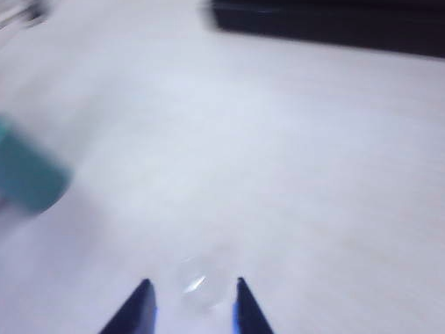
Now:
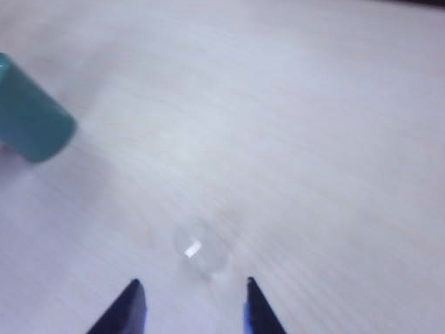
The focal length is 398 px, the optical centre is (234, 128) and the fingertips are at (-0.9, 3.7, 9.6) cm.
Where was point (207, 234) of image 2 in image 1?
[204, 268]
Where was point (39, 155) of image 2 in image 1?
[37, 206]
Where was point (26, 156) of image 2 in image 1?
[25, 208]
